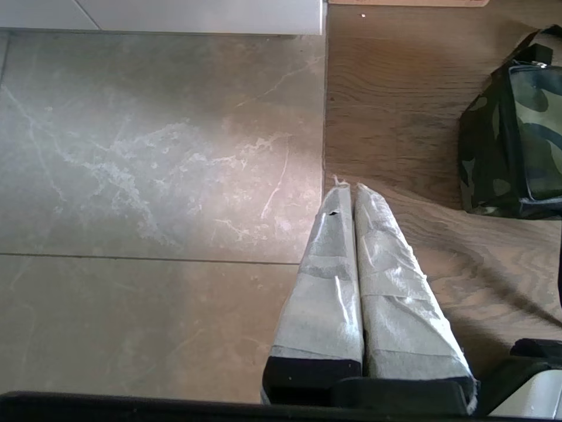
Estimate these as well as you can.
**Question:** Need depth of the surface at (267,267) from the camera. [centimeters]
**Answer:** 65.3cm

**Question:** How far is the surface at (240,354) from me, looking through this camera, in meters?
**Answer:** 0.629m

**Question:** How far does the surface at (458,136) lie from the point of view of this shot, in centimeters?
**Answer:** 67.4cm

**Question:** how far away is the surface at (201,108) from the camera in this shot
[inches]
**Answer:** 28.7in

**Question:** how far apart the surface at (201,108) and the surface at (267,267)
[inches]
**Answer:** 12.8in

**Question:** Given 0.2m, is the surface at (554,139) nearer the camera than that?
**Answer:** no

